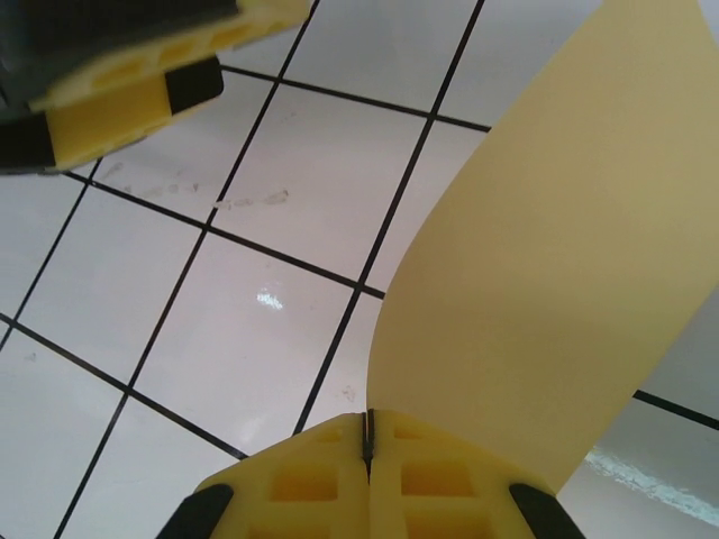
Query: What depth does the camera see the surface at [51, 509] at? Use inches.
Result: 9.4 in
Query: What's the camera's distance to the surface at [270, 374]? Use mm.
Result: 225 mm
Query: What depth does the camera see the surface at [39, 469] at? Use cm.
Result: 24.5 cm
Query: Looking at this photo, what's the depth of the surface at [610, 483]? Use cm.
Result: 17.9 cm
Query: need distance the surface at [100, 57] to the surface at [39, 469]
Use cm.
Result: 26.9 cm
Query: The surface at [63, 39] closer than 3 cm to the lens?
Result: no
